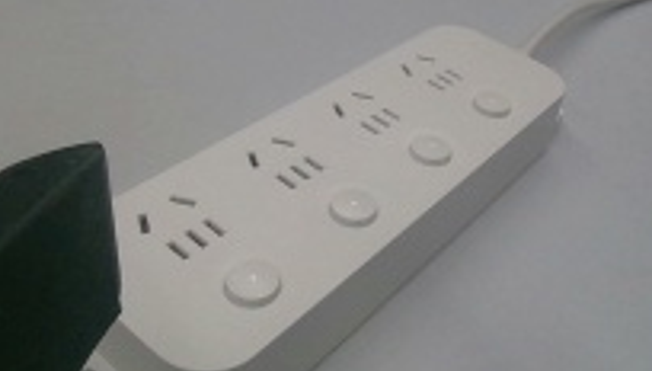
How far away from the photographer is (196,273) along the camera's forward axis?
7.42 inches

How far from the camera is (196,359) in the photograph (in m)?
0.169

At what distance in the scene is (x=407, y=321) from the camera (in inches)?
8.81

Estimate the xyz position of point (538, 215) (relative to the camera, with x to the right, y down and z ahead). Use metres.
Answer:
(0.083, 0.012, 0.269)

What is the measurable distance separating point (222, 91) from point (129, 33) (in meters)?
0.062

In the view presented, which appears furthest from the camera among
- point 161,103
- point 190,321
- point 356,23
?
point 356,23

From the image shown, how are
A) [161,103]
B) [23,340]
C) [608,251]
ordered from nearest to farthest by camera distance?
[23,340] → [608,251] → [161,103]

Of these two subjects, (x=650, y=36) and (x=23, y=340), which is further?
(x=650, y=36)

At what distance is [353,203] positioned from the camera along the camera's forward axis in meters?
0.214

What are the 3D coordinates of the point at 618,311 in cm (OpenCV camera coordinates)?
(10.0, 4.3, 23.8)

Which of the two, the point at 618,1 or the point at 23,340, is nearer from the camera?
the point at 23,340

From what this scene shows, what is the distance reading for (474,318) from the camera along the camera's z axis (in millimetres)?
229

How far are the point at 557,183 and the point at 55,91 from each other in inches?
8.27

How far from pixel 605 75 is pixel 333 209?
8.52 inches

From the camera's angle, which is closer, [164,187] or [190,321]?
[190,321]

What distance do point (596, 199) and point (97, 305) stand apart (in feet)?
0.780

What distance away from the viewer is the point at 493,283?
240 mm

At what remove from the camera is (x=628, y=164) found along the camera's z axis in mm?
301

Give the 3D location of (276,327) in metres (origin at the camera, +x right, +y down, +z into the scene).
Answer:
(-0.012, 0.035, 0.179)

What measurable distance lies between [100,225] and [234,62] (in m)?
0.242

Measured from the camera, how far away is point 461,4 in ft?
1.291

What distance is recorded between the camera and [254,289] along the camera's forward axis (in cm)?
18.5

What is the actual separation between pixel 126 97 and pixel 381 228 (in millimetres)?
137
